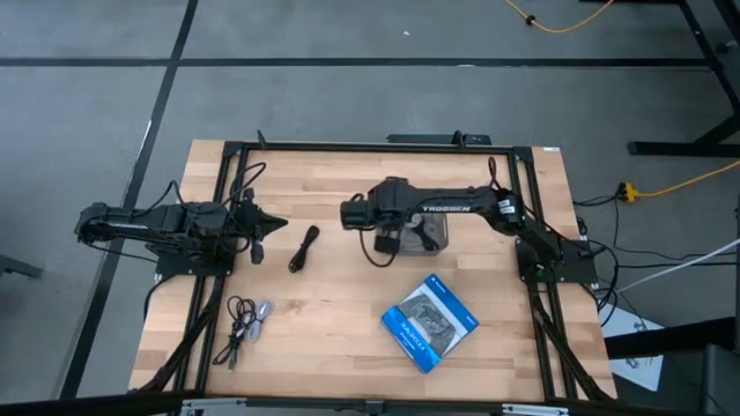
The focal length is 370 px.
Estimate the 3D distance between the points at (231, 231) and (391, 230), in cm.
36.6
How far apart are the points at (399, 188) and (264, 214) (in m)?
0.360
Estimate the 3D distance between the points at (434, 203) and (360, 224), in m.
0.169
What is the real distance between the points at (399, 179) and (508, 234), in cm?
27.4
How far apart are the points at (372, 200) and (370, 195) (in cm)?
1.2
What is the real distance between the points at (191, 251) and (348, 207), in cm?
43.0
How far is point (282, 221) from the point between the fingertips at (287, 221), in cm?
1.6
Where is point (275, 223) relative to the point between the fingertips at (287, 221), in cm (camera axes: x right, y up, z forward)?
-2.2, -0.5, -2.7
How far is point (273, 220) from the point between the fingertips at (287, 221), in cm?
3.8
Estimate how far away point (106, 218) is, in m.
0.804
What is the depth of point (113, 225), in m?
0.822
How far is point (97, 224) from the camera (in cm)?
80.9
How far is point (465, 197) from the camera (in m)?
0.700
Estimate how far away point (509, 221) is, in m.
0.724
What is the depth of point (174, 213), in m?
0.794
